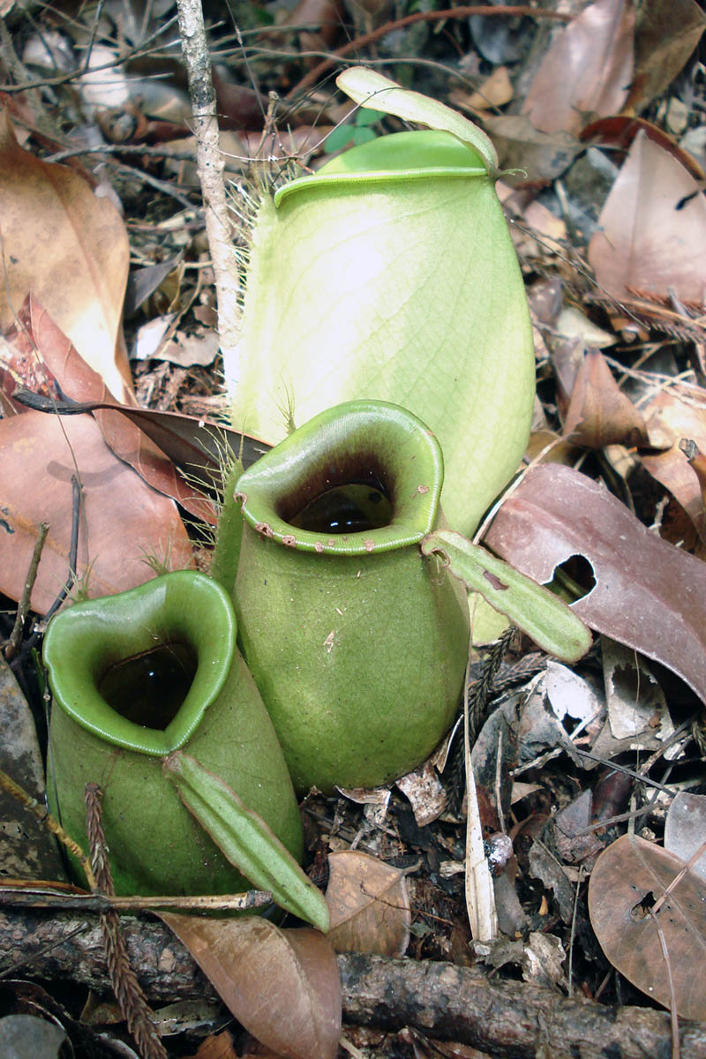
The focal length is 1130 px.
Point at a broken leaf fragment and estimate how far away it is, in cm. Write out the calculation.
Location: (367, 905)
Edge pixels: (345, 849), (386, 955)
Size in pixels = √((386 - 345)² + (955 - 849)²) = 114 px
Real size ≈ 2.0 cm
Depth = focal length · real size / size in pixels = 1130 · 2.0 / 114 = 19.8 cm
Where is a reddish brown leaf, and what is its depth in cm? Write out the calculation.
Location: (169, 434)
Edge pixels: (15, 392), (259, 457)
Size in pixels = √((259 - 15)² + (457 - 392)²) = 253 px
Real size ≈ 5.4 cm
Depth = focal length · real size / size in pixels = 1130 · 5.4 / 253 = 24.1 cm
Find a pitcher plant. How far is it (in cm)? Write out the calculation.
Location: (394, 296)
Edge pixels: (349, 71), (463, 531)
Size in pixels = √((463 - 349)² + (531 - 71)²) = 474 px
Real size ≈ 9.7 cm
Depth = focal length · real size / size in pixels = 1130 · 9.7 / 474 = 23.1 cm
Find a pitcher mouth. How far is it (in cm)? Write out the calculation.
Location: (349, 483)
Edge pixels: (243, 506), (441, 460)
Size in pixels = √((441 - 243)² + (506 - 460)²) = 203 px
Real size ≈ 3.7 cm
Depth = focal length · real size / size in pixels = 1130 · 3.7 / 203 = 20.6 cm
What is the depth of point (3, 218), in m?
0.265
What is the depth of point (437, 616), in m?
0.200
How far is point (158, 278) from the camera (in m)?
0.295
